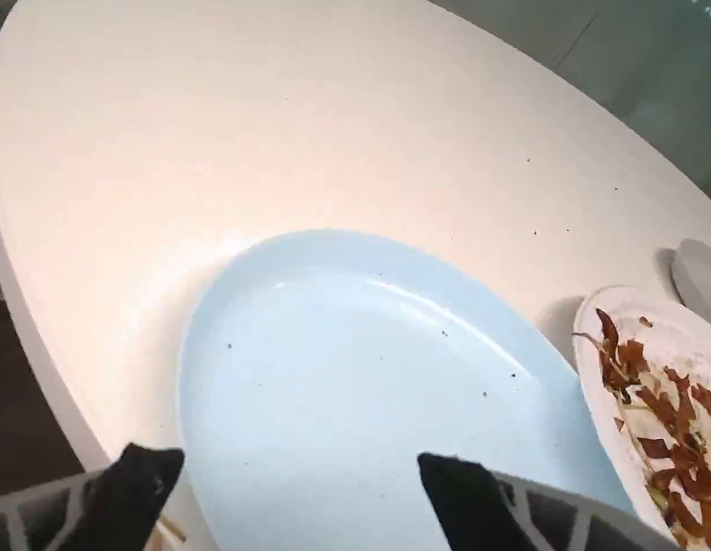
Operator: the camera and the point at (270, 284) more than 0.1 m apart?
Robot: Yes.
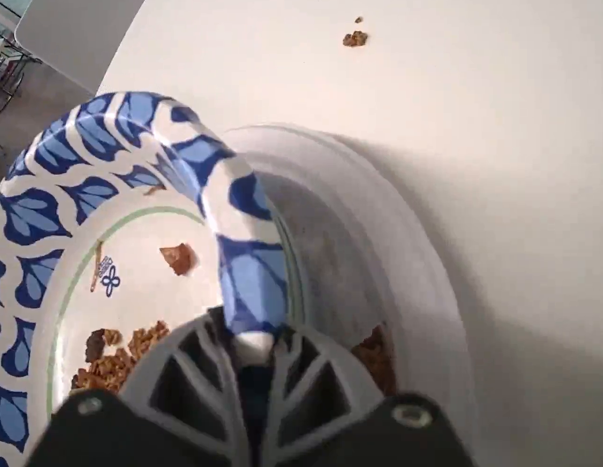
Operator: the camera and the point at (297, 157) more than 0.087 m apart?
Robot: Yes.
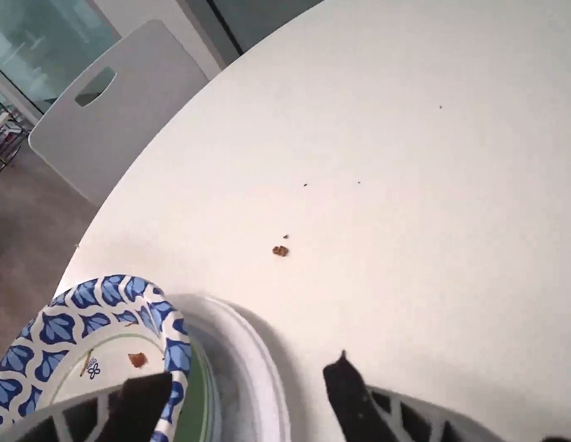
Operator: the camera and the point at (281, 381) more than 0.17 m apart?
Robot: Yes.
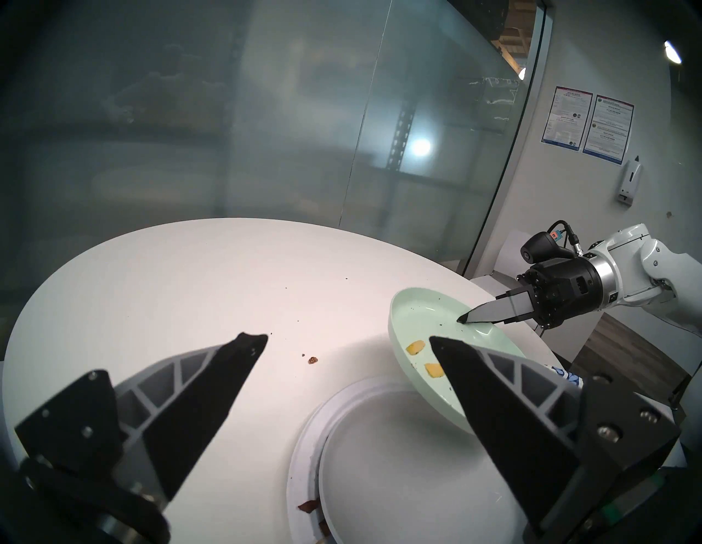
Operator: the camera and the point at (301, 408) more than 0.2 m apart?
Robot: Yes.
